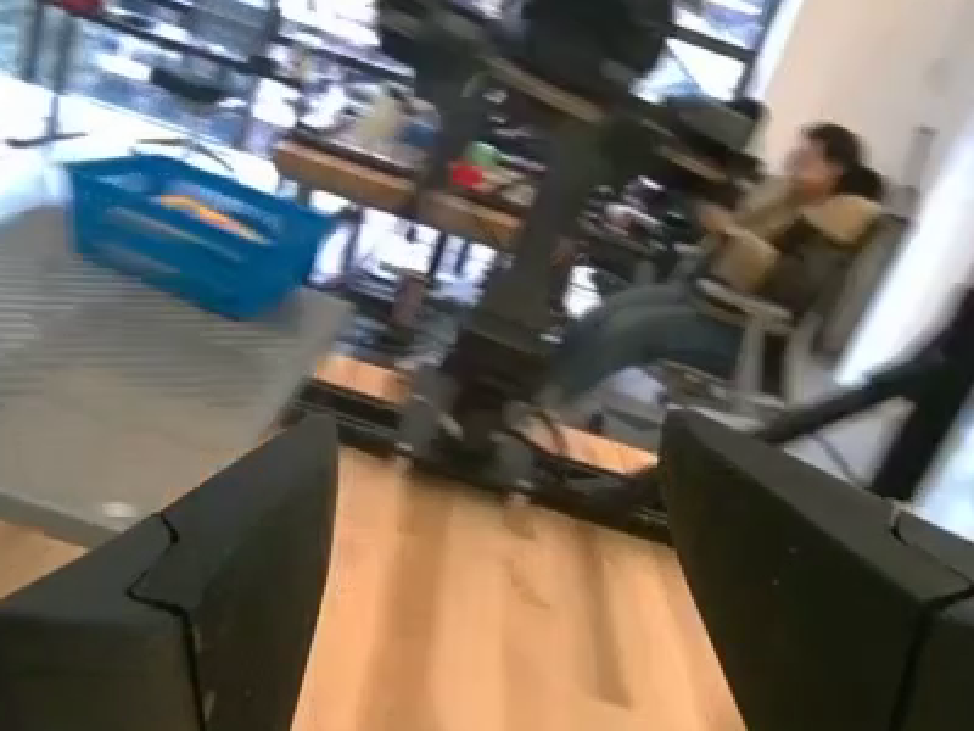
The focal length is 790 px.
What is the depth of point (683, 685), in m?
0.536
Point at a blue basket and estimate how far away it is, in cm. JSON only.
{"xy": [234, 269], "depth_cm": 49.1}
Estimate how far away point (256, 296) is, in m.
0.503
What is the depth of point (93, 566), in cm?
6.3
